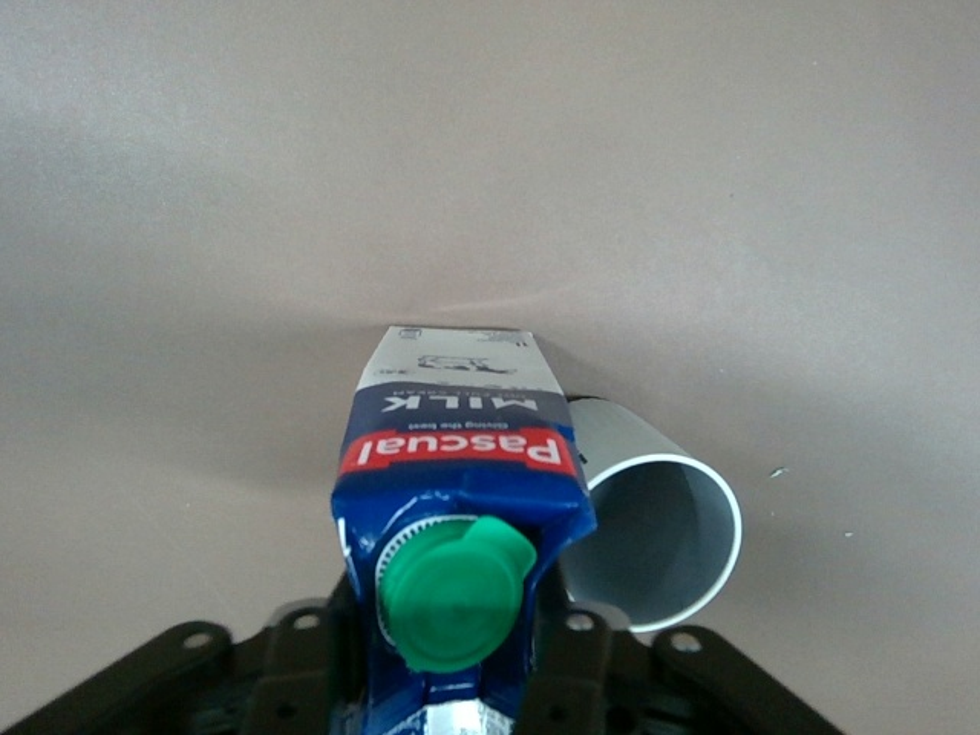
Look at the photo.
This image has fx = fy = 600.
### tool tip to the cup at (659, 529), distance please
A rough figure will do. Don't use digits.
thirteen centimetres

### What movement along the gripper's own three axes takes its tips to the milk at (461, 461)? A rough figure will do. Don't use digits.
right zero centimetres / up five centimetres / back three centimetres

